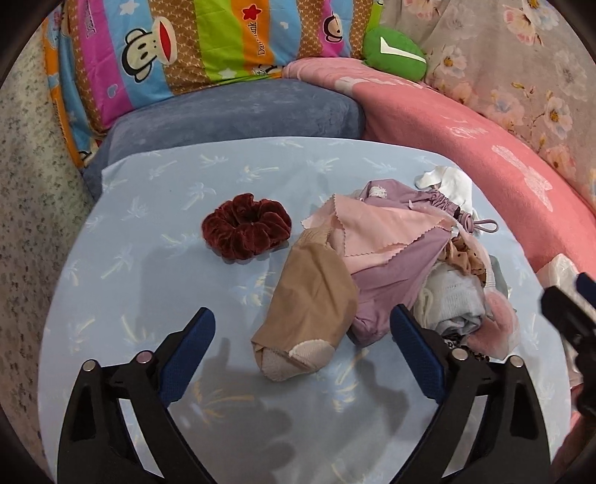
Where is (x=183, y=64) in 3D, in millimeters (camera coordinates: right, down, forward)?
(-380, -568, 483)

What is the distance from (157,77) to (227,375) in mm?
799

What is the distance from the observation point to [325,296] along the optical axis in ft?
0.450

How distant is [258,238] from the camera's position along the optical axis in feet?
0.611

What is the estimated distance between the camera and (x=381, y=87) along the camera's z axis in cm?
54.6

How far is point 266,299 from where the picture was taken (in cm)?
17.8

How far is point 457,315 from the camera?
128 millimetres

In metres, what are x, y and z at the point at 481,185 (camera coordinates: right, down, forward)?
(0.384, -0.124, 0.372)

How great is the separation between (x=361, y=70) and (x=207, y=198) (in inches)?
34.47

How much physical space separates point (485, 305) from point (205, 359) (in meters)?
0.206

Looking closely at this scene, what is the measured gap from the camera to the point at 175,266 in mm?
189

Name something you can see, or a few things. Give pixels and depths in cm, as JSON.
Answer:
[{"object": "pink cloth", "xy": [372, 231], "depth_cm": 16.6}, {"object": "tan stocking", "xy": [308, 302], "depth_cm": 13.4}, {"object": "dark red scrunchie", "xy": [245, 229], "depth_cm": 18.7}, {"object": "purple drawstring pouch", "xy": [394, 268], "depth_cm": 14.9}, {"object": "light blue table", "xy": [148, 208], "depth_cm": 23.8}]

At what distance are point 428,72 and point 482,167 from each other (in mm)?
886

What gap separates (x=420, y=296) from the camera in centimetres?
13.7

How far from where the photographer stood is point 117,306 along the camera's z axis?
156 millimetres

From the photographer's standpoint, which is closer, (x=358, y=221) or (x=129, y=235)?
(x=358, y=221)

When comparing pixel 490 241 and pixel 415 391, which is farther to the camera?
pixel 490 241

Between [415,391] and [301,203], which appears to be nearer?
[415,391]
